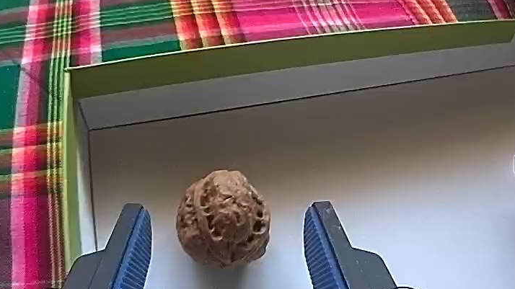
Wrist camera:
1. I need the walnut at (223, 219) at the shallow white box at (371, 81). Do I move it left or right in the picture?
right
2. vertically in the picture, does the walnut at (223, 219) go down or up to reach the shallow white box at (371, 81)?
up
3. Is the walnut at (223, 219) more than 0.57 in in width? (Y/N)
Y
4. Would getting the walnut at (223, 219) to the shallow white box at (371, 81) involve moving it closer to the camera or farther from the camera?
farther
